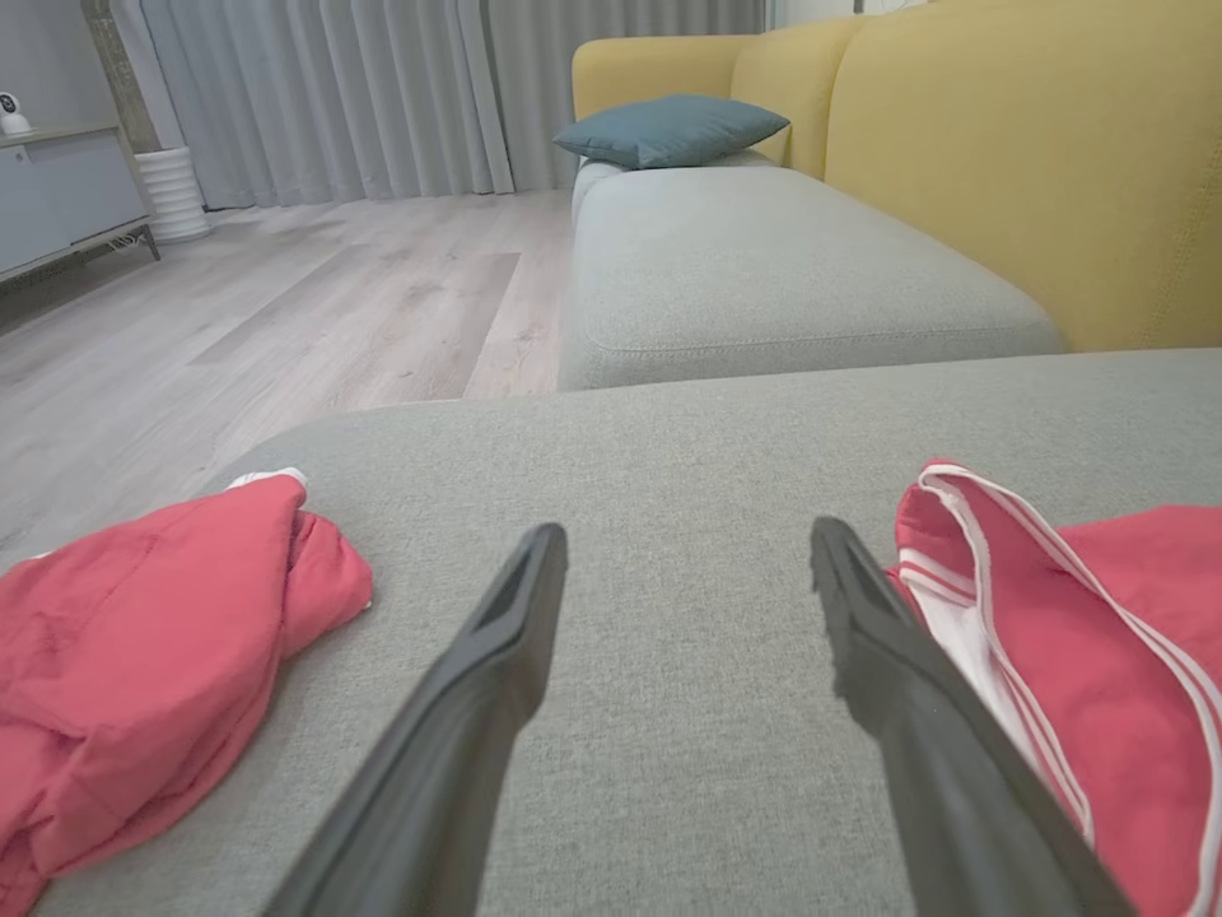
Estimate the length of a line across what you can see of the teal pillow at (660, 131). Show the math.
True span ≈ 65.7 cm
Edge pixels: (555, 139), (789, 123)
Span in pixels = sqrt((789 - 555)^2 + (139 - 123)^2) = 235 px
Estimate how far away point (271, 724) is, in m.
0.230
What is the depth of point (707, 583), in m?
0.277
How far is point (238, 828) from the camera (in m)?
0.200
